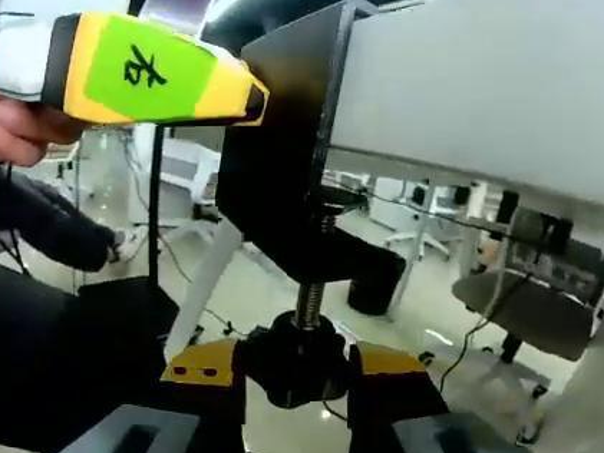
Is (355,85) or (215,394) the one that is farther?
(215,394)

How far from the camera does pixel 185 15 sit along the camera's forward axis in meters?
0.611

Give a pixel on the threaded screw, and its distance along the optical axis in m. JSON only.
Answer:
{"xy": [307, 300], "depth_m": 0.093}

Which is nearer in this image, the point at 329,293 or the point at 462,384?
the point at 462,384

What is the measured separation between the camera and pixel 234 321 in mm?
1144

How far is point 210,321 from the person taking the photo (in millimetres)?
1103

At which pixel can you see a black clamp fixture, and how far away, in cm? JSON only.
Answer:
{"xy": [284, 159], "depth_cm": 5.7}

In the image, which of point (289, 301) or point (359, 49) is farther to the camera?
point (289, 301)

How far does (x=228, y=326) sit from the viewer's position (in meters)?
1.059

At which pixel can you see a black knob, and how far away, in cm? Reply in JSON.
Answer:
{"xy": [290, 346], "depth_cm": 9.4}

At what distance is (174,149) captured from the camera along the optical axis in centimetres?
135.0

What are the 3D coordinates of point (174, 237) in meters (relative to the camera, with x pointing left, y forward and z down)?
(0.733, 1.640, 0.073)

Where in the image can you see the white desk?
(518,66)

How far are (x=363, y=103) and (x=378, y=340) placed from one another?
128.2 cm

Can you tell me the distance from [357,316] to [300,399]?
1.348 m

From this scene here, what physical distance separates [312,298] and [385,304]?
1.419 metres

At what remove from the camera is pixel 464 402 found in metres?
0.807

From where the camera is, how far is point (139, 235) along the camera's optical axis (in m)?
1.409

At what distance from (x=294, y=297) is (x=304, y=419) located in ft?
2.417

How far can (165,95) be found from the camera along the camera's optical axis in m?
0.052

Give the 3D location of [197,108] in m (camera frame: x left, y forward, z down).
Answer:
(0.021, 0.053, -0.023)
